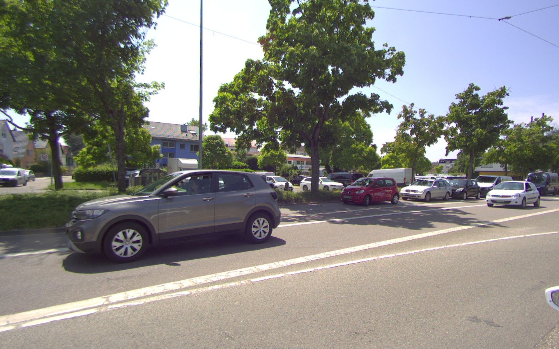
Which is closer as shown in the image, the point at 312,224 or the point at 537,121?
the point at 312,224

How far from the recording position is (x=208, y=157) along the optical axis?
37416 millimetres

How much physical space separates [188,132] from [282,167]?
18.5 metres

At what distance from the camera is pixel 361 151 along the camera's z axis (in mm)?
45716

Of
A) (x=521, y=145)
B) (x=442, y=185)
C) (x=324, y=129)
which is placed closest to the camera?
(x=324, y=129)

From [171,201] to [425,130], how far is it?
73.2 feet

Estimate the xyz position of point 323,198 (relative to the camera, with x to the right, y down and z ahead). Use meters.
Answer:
(2.32, 1.18, 16.11)

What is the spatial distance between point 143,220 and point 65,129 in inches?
575

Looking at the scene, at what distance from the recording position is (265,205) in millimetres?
6208

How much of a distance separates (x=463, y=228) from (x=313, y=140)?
986 cm

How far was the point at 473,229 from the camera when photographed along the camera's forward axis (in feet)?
26.0

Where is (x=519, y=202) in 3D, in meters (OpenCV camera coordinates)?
(12.68, 1.32, 15.30)

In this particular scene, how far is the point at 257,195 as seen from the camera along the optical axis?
20.5 ft

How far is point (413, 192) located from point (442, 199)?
1.94 meters

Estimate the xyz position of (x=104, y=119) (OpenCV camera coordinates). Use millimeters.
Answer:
(-6405, -1981, 10393)

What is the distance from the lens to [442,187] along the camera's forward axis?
65.3ft

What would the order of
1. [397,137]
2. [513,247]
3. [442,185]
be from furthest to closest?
1. [397,137]
2. [442,185]
3. [513,247]

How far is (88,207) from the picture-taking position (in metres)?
8.44

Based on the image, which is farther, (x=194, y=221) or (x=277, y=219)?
(x=277, y=219)

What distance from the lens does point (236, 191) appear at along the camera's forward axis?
596 centimetres

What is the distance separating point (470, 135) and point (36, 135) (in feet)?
110

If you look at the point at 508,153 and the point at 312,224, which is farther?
the point at 508,153

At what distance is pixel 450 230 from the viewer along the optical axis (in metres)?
7.66
